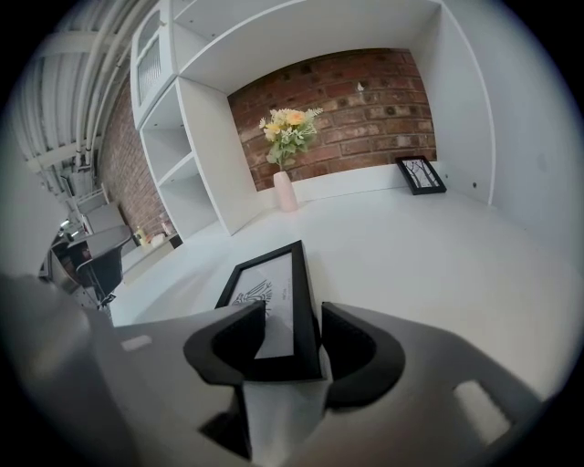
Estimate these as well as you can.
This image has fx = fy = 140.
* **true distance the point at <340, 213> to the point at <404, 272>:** 0.207 m
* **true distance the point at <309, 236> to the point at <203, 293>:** 0.206 m
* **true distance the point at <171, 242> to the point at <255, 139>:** 0.977 m
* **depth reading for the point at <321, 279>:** 0.160 m
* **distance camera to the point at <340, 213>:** 0.315 m
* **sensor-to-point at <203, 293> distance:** 0.184 m
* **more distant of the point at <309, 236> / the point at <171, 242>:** the point at <171, 242>
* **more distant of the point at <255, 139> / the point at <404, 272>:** the point at <255, 139>
